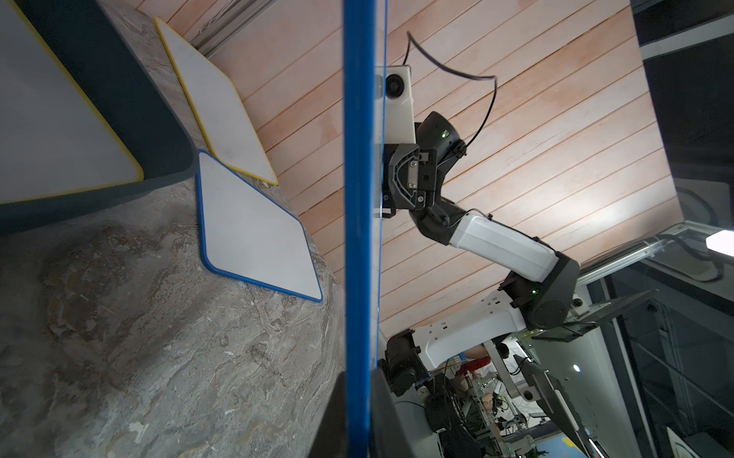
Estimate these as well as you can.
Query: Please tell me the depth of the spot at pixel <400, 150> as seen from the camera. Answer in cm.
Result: 27.5 centimeters.
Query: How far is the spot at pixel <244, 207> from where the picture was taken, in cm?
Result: 45.4 centimeters.
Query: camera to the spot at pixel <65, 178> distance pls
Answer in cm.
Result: 21.2 centimeters.
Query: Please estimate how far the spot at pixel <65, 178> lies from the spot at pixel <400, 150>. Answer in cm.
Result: 29.6 centimeters.
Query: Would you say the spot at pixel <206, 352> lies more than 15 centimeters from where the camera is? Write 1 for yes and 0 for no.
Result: 1
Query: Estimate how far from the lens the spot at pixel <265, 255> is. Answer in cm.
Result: 44.2 centimeters.
